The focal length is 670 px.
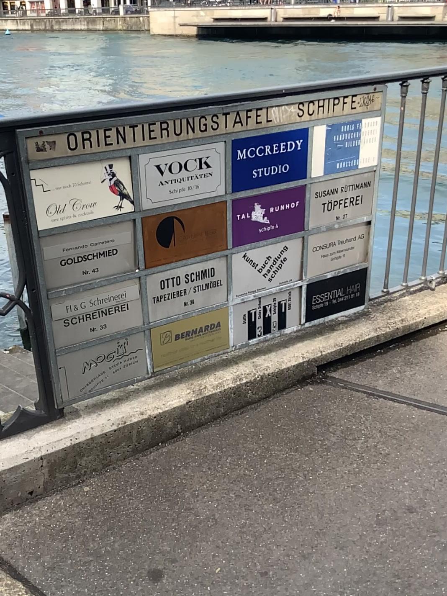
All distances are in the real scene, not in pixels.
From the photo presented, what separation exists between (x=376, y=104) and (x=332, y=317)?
873mm

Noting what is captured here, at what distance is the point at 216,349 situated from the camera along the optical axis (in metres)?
2.53

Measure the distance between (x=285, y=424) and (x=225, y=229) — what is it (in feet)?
2.46

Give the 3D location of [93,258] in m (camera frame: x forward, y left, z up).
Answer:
(2.13, 0.42, 0.13)

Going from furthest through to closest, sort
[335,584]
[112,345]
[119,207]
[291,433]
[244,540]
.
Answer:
[291,433] > [112,345] > [119,207] > [244,540] > [335,584]

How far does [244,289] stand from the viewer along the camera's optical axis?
251 cm

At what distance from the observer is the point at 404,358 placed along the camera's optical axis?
113 inches

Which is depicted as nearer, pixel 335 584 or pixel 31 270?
pixel 335 584

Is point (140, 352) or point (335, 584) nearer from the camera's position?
point (335, 584)

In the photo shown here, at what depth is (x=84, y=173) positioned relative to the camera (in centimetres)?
201

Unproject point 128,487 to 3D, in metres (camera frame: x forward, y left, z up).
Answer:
(2.20, 0.32, -0.63)

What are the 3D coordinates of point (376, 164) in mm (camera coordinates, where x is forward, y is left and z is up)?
(2657, -600, 527)

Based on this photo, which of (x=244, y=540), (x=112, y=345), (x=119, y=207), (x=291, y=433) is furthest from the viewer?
(x=291, y=433)

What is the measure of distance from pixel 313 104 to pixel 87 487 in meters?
1.55

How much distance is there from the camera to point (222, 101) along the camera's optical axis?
2208mm

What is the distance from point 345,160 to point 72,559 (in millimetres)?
1697

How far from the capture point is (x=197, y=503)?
2123 millimetres

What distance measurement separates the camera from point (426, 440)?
7.71 ft

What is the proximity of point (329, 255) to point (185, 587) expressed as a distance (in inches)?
55.8

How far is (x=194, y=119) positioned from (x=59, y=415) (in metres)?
1.09

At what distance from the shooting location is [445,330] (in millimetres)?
3064

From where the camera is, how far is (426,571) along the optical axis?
1841mm

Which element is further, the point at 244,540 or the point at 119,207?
the point at 119,207
